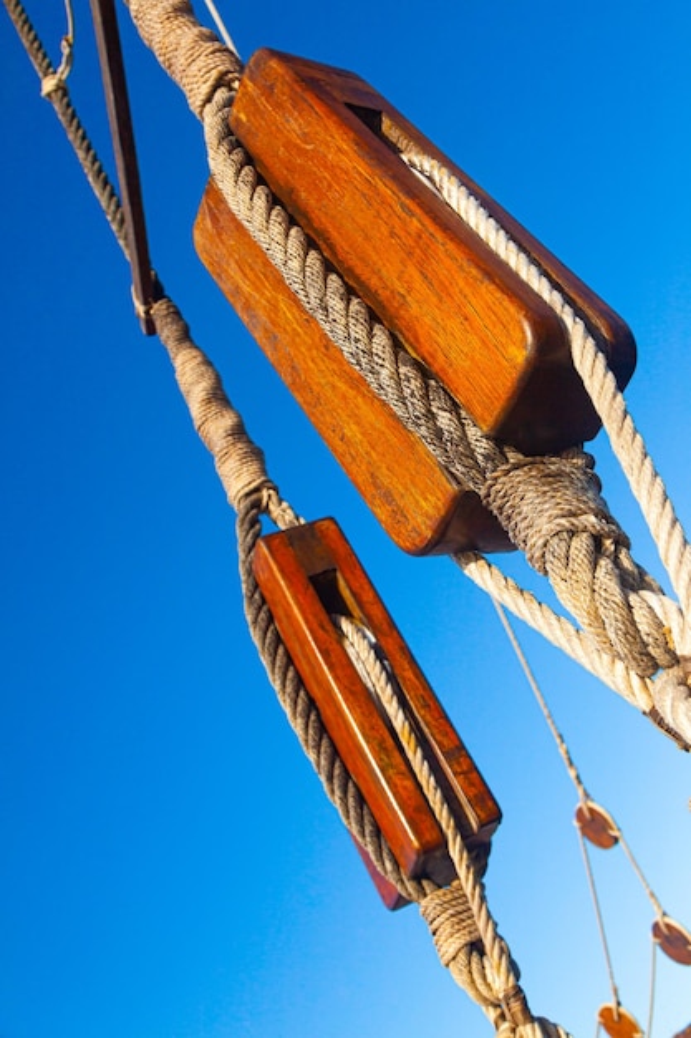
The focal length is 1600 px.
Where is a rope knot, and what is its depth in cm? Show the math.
Location: (550, 503)
Endpoints: (484, 486), (625, 534)
Span in pixels = √((625 − 484)² + (534 − 486)²) = 149 px
Real span ≈ 8.9 cm
Distance from the camera = focal length × real span ÷ span in pixels = 1600 × 8.9 ÷ 149 = 95.6 cm
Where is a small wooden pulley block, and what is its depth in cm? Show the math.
Location: (357, 712)
Endpoints: (284, 533), (453, 874)
Span in pixels = √((453 − 284)² + (874 − 533)²) = 381 px
Real span ≈ 25.5 cm
Distance from the camera = focal length × real span ÷ span in pixels = 1600 × 25.5 ÷ 381 = 107.1 cm
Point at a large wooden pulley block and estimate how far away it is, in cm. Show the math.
Location: (405, 289)
Endpoints: (251, 60), (504, 548)
Span in pixels = √((504 − 251)² + (548 − 60)²) = 550 px
Real span ≈ 36.2 cm
Distance from the camera = focal length × real span ÷ span in pixels = 1600 × 36.2 ÷ 550 = 105.3 cm
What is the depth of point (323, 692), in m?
1.083
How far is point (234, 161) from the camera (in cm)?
117.4
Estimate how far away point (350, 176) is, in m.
1.068
